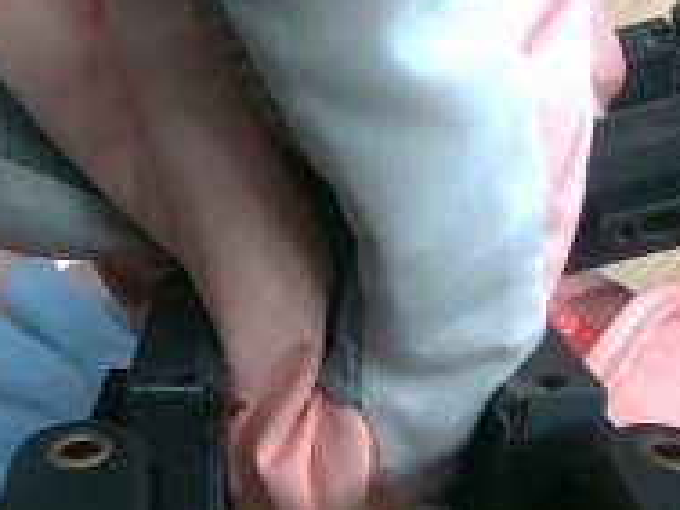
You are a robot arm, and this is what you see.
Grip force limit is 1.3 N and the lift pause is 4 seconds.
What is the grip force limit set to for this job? The grip force limit is set to 1.3 N.
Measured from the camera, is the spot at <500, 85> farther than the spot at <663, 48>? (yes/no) no
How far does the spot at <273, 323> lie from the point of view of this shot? 8 cm or so.
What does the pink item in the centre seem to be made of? It seems to be made of soft fabric.
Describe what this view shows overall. Soft pink and pale grey material fills the middle of a close-up view, bunched between black gripper parts at the bottom. Something blue is at the lower left, more pink material is at the right, and another black mechanical part is at the upper right.
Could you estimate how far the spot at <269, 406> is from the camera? The depth is 8 cm.
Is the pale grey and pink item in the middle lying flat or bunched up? Bunched up
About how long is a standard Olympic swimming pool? 50 metres
